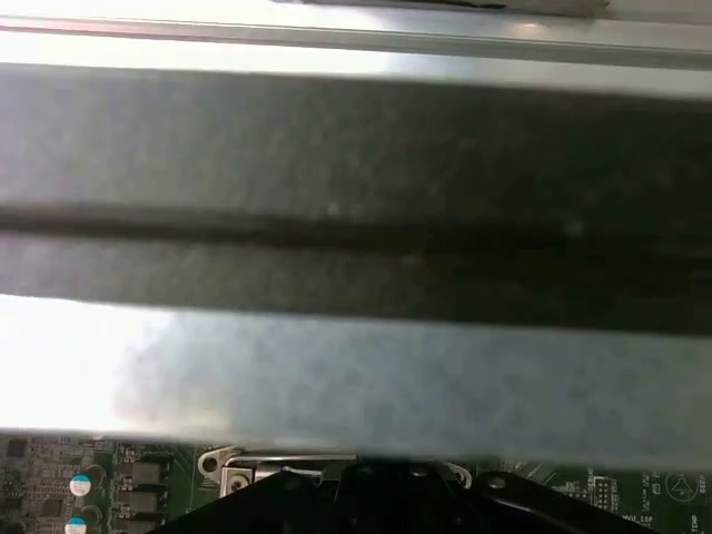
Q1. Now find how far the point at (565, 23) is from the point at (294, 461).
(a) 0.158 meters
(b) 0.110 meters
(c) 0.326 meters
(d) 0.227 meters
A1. (d)

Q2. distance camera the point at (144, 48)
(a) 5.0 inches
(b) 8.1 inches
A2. (b)

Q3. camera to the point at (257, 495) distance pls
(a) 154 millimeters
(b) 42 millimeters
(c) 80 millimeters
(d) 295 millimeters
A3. (c)

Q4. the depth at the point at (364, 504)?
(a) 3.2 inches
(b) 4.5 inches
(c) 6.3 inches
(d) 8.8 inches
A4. (a)

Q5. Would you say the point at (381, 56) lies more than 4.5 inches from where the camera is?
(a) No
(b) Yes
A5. (b)

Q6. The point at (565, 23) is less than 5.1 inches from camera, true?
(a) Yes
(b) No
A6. (b)

